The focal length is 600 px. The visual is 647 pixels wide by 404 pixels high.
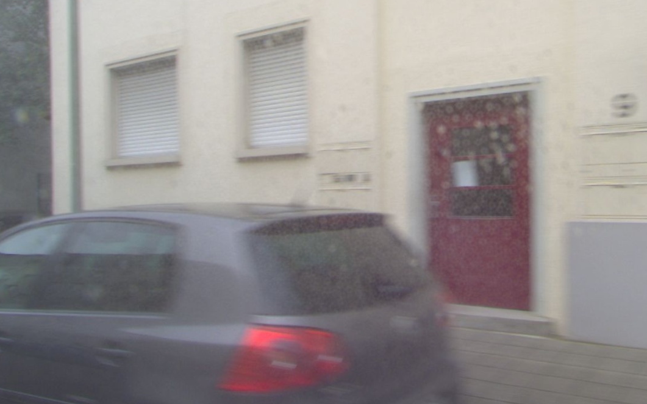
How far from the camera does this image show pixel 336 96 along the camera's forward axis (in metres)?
6.99

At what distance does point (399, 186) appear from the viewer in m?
6.62

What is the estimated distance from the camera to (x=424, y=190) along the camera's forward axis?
6527 millimetres

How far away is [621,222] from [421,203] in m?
2.17

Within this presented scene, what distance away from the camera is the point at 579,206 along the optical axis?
526 centimetres

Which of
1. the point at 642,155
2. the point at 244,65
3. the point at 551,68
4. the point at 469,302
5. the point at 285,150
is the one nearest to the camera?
the point at 642,155

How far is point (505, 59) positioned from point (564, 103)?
74 cm

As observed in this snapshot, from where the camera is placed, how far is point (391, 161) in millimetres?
6672

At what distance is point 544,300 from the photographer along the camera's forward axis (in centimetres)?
555

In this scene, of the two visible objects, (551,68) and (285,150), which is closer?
(551,68)

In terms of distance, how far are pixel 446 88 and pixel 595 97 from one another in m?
1.58

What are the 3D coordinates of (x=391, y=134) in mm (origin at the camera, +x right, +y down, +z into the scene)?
(773, -726, 6666)

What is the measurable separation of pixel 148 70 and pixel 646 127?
7.22m

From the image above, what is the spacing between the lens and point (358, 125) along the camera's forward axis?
6.81 meters

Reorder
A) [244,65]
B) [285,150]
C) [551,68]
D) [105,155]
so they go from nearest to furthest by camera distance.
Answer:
[551,68], [285,150], [244,65], [105,155]

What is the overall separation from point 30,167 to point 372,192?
13.5m

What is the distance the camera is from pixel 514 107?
19.4 ft

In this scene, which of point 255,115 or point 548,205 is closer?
point 548,205

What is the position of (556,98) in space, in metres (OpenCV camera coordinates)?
(2.21, -0.95, 5.48)

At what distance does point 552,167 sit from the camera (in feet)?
18.1

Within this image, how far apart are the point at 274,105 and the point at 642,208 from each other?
4629 mm

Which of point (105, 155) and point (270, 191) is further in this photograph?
point (105, 155)

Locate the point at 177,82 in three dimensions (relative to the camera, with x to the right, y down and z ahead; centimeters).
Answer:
(-210, -167, 905)
